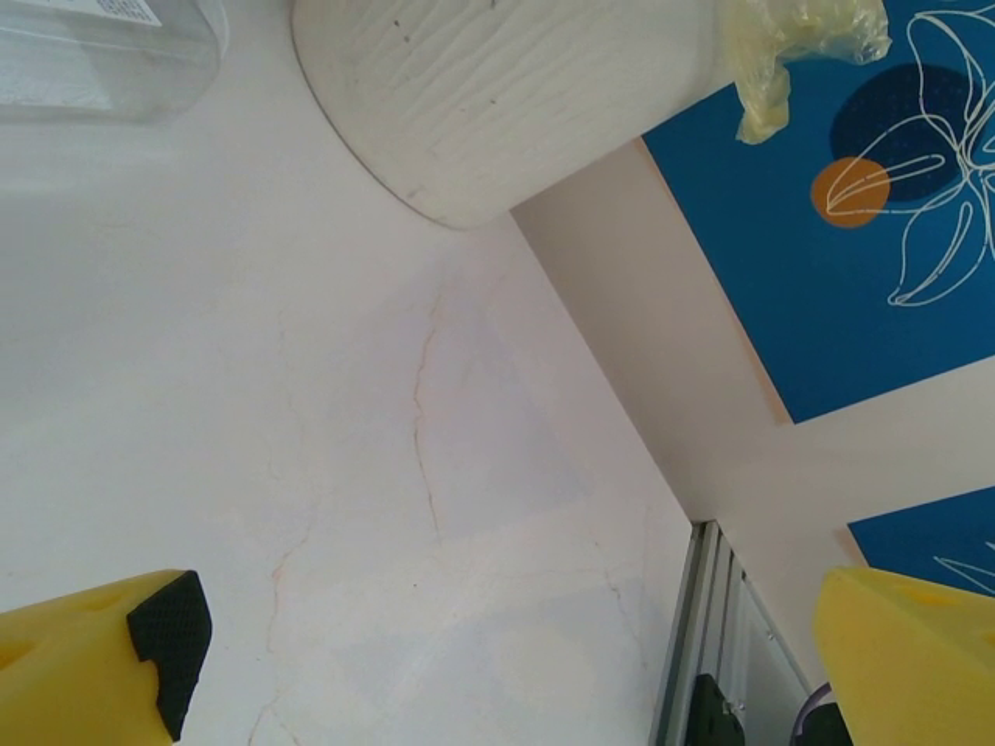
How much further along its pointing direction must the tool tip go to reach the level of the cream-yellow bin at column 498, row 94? 13.2 inches
